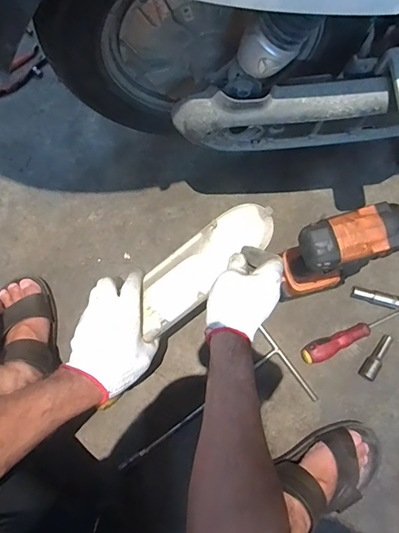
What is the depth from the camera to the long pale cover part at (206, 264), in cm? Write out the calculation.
Edge pixels: (142, 314), (272, 209)
True size across the line of sight ~ 21.5 cm
Apparent size = sqrt((272 - 142)**2 + (314 - 209)**2) = 167 px
Focal length ~ 410 px
Depth = focal length * true size / apparent size = 410 * 21.5 / 167 = 52.8 cm
